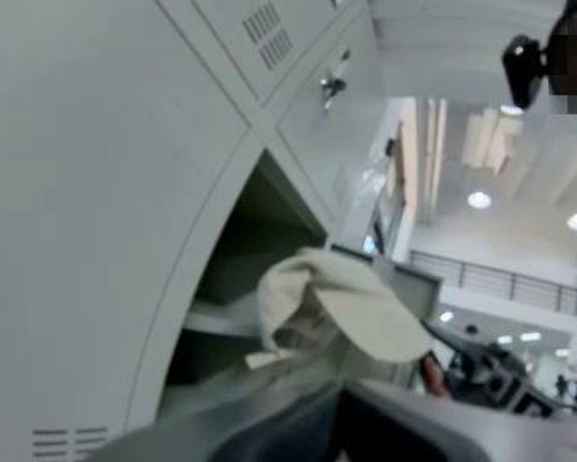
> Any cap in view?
yes
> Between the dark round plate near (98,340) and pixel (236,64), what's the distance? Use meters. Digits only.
no dark round plate in view
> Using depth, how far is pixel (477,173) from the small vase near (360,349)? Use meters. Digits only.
no small vase in view
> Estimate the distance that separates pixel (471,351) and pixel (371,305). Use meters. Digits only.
0.143
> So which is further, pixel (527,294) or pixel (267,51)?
pixel (527,294)
